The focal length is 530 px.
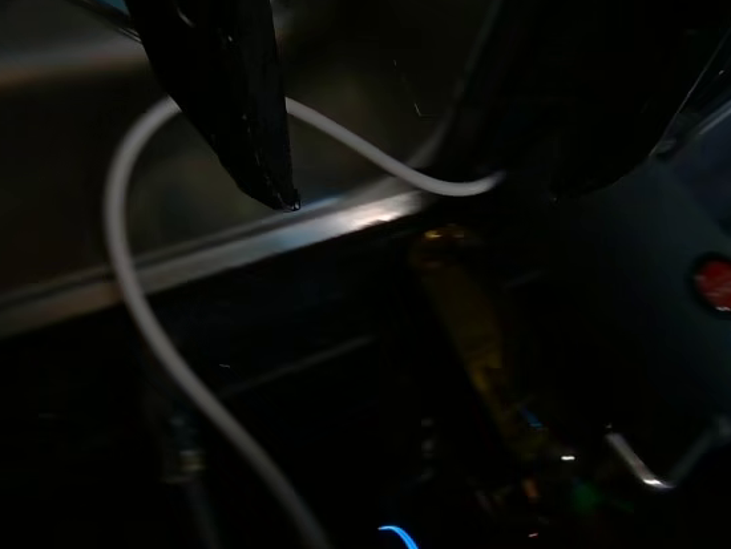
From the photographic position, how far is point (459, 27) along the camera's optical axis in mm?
333

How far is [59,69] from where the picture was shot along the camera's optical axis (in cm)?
41.3

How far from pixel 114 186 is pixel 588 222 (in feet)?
1.115

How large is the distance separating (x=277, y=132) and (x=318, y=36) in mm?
396

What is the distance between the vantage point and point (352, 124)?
0.420 m

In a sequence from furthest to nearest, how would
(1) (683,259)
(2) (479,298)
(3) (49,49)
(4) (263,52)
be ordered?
(2) (479,298)
(3) (49,49)
(1) (683,259)
(4) (263,52)

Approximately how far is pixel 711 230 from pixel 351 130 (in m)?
0.272

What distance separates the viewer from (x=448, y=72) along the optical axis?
359 millimetres

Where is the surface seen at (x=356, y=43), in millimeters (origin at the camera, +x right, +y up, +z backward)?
(-7, 188, -426)

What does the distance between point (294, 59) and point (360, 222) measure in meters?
0.148

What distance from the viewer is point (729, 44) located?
68 millimetres

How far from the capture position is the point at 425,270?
0.478 meters

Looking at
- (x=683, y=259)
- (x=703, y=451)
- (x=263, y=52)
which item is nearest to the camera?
(x=263, y=52)

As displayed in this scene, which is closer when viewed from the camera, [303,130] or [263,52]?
[263,52]

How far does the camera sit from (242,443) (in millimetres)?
334

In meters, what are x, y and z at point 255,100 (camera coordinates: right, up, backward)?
(-0.017, 0.026, -0.080)

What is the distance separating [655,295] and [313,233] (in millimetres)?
252

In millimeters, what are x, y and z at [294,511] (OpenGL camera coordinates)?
(-41, -135, -303)

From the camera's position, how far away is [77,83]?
41.9 centimetres

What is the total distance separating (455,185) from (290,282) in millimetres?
160

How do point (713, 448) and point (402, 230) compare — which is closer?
point (713, 448)

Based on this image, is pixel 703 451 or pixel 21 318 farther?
pixel 21 318

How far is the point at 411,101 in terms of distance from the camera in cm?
39.8
